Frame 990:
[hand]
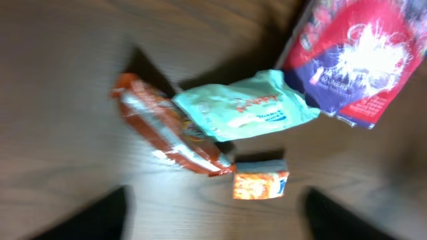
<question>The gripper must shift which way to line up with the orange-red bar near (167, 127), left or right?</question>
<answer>Left.</answer>
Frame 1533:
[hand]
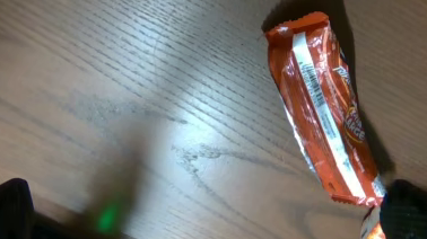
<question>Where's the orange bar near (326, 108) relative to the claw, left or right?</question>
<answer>Right.</answer>
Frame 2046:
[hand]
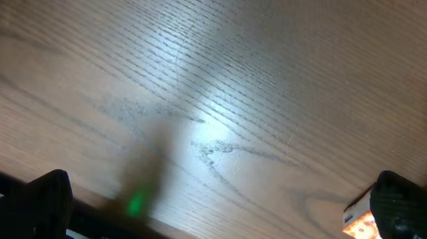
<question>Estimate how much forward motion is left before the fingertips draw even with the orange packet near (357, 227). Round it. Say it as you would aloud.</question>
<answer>Fifteen centimetres.</answer>
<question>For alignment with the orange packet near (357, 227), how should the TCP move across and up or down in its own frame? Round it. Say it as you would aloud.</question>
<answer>Right fourteen centimetres; down twenty-one centimetres.</answer>
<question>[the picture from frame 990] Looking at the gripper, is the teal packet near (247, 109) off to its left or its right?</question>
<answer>Right.</answer>
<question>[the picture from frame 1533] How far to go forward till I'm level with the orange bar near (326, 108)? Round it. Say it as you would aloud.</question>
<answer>Fourteen centimetres.</answer>
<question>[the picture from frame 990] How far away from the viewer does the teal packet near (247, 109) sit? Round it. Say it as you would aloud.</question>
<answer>Twenty centimetres.</answer>
